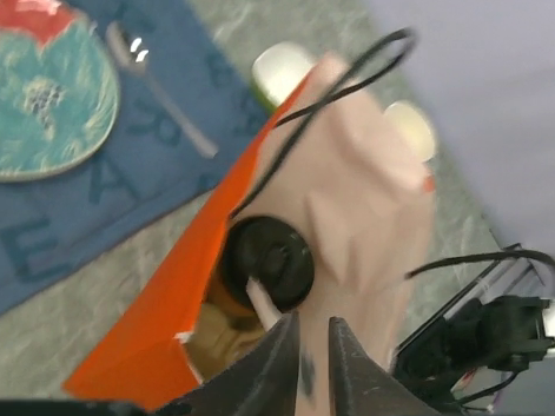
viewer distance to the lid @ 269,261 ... 0.386m
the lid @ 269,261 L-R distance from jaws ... Left 0.049m
